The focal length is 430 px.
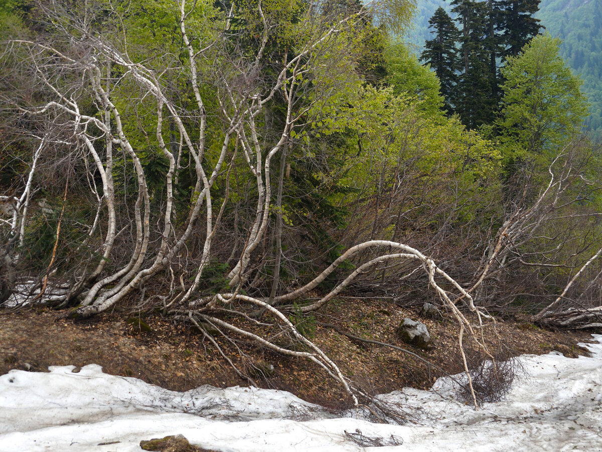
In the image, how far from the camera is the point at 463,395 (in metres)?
7.18

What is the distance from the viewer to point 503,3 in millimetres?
32344

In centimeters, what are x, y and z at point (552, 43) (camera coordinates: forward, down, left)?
(2667, -1142, -1573)

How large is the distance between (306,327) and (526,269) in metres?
10.0

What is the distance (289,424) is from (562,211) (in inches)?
626

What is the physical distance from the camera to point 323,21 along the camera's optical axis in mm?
7871

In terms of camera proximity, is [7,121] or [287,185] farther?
[287,185]

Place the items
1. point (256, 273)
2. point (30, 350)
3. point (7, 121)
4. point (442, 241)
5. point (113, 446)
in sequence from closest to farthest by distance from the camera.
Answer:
point (113, 446)
point (30, 350)
point (7, 121)
point (256, 273)
point (442, 241)

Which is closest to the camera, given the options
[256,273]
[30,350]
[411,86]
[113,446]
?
[113,446]

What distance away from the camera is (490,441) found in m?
5.14

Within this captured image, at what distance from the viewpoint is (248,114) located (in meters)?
7.68

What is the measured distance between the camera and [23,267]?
6.66m

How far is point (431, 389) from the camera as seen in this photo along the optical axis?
8.12 m

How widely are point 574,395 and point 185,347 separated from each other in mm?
6562

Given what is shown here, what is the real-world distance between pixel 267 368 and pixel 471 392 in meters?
3.19

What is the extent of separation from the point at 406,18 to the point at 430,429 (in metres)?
7.24

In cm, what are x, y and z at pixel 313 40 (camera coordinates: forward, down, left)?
(784, -340, -24)

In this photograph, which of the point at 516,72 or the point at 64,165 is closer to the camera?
the point at 64,165

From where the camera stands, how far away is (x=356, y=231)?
11375 mm

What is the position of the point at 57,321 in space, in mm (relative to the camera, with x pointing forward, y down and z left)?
(6418, 1441, 3664)

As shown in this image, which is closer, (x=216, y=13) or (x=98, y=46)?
(x=98, y=46)

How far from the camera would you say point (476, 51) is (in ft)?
101

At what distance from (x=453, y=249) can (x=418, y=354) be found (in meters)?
4.51
